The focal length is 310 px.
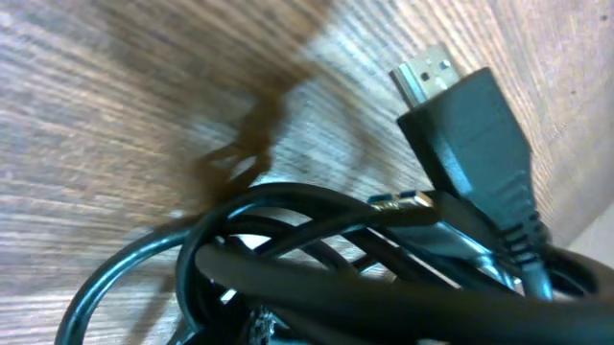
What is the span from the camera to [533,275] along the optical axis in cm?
7.6

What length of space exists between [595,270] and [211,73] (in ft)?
0.307

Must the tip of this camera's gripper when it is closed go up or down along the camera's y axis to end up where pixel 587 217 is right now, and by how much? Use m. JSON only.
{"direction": "down", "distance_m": 0.032}

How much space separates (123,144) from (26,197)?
2.2cm

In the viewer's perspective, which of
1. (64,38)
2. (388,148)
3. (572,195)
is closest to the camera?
(64,38)

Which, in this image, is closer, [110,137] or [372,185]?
[110,137]

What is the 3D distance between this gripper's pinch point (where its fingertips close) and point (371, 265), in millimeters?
70

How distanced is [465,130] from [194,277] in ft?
0.260

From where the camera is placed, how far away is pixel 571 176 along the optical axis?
28.7 cm

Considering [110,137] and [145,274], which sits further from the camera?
[145,274]

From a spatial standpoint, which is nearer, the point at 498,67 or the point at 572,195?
the point at 498,67

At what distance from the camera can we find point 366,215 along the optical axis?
0.079m

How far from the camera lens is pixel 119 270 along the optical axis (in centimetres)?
8.3

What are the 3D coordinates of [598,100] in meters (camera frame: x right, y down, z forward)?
(0.198, -0.050, 0.210)

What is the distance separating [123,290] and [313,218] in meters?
0.061

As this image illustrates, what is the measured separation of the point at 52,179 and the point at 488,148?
96mm

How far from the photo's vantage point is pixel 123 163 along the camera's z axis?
0.237 feet

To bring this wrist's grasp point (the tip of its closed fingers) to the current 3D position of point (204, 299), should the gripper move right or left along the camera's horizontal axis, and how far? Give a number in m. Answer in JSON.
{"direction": "left", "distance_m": 0.029}

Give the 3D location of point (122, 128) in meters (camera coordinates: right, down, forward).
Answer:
(-0.041, -0.010, 0.068)

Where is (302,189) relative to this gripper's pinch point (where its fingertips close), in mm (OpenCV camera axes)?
(0, -29, -7)

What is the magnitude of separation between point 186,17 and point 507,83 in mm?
139

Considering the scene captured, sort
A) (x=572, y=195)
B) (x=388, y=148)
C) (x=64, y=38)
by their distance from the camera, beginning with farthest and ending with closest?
1. (x=572, y=195)
2. (x=388, y=148)
3. (x=64, y=38)

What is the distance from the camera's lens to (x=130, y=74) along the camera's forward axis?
0.207 feet

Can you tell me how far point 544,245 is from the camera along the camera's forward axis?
0.076m

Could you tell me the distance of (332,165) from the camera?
0.360 ft

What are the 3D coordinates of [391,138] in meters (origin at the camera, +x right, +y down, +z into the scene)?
(0.032, -0.013, 0.118)

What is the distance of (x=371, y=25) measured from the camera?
0.086m
